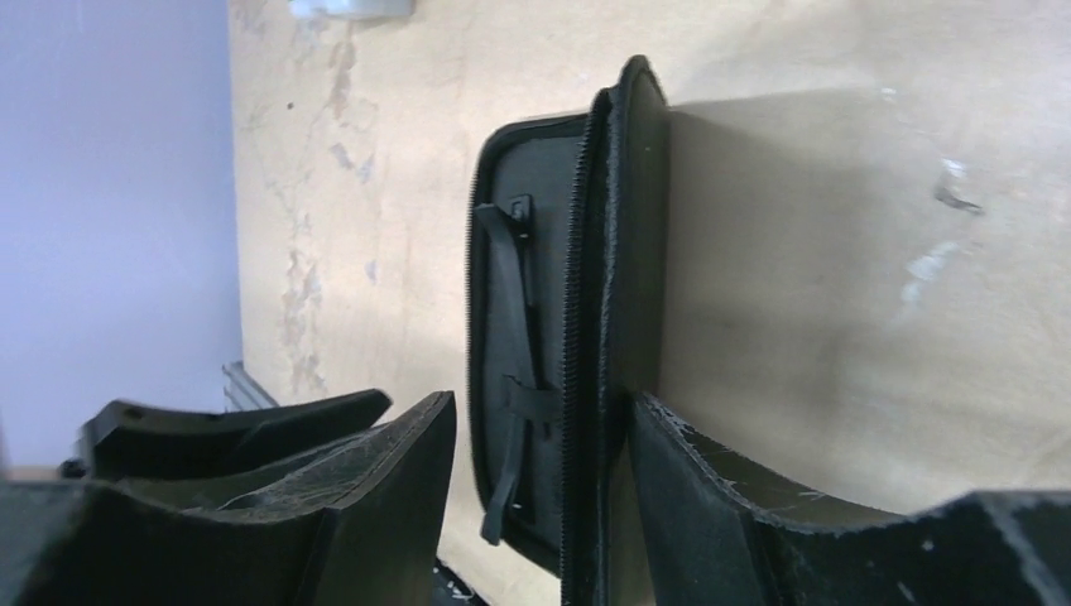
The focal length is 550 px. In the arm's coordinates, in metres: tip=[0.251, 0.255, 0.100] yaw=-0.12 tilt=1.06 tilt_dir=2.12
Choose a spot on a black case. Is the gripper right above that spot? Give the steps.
Black case: at (537, 308)
Where the gripper would land: (710, 371)
Offset right in the picture ≈ -0.083 m
Offset up in the picture ≈ 0.020 m
Picture right, in the arm's axes = (cos(yaw), sin(yaw)) = (cos(-0.12), sin(-0.12)) = (0.993, -0.120)
Picture up, in the arm's axes = (-sin(yaw), cos(yaw)) = (0.120, 0.993)
Move = offset right × picture right + offset up × picture up = -0.083 × (0.993, -0.120) + 0.020 × (0.120, 0.993) = (-0.080, 0.030) m
Target = tip + move = (0.251, 0.255) + (-0.080, 0.030) = (0.171, 0.285) m
Distance to move = √((-0.080)² + 0.030²) = 0.085 m
Lined up (within 0.02 m)? 0.085 ≥ 0.02, so no
